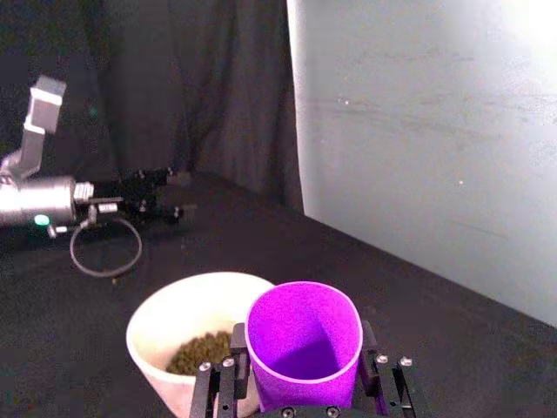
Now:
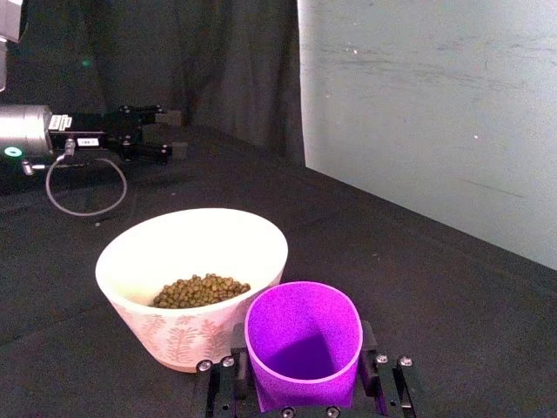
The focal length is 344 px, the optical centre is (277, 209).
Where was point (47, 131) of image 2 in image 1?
[72, 199]
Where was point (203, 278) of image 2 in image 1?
[215, 336]
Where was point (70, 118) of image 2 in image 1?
[91, 187]
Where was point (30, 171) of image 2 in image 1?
[54, 235]
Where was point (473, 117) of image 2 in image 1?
[457, 164]
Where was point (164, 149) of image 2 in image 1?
[176, 212]
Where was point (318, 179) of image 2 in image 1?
[316, 229]
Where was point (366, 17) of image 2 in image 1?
[355, 73]
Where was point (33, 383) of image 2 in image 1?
out of view
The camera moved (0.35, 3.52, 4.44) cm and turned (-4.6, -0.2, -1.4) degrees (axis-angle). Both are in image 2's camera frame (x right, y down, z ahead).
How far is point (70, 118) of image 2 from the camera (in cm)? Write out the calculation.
Match in image 1: (91, 187)
Lens distortion: small
With the camera's turn undone = (91, 187) rotated by (4.6, 0.2, 1.4) degrees = (92, 155)
Disparity in y = 155 - 118 = 37 px
Pixels from centre = 155 - 209 = -54 px
Depth = (focal length * move down - pixels from centre * move ahead) / disparity = (344 * 3.52 - (-54) * 4.44) / 37 = (1210.88 - (-239.76)) / 37 = 1450.64 / 37 = 39.2 cm
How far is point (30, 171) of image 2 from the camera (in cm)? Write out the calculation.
Match in image 1: (54, 235)
Lens distortion: small
With the camera's turn undone = (54, 235) rotated by (4.6, 0.2, 1.4) degrees = (56, 202)
Disparity in y = 202 - 171 = 31 px
Pixels from centre = 202 - 209 = -7 px
Depth = (focal length * move down - pixels from centre * move ahead) / disparity = (344 * 3.52 - (-7) * 4.44) / 31 = (1210.88 - (-31.08)) / 31 = 1241.96 / 31 = 40.1 cm
